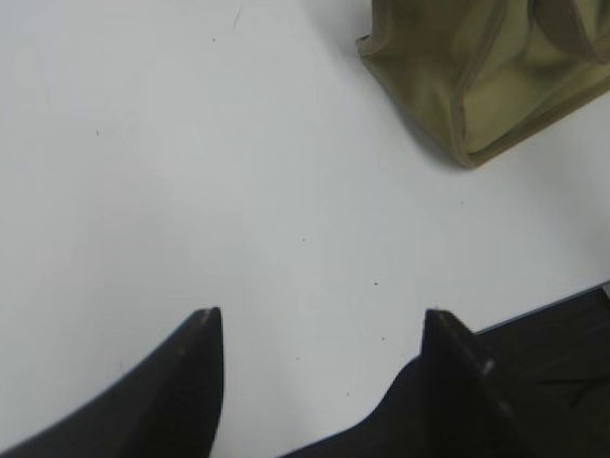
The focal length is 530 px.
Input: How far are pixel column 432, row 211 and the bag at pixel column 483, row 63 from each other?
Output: The distance is about 10.9 centimeters.
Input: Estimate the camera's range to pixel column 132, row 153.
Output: Pixel column 132, row 153 sits about 40.2 centimeters away.
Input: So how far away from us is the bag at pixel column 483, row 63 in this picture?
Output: Maybe 34.0 centimeters.
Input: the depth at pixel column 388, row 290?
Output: Maybe 36.1 centimeters.
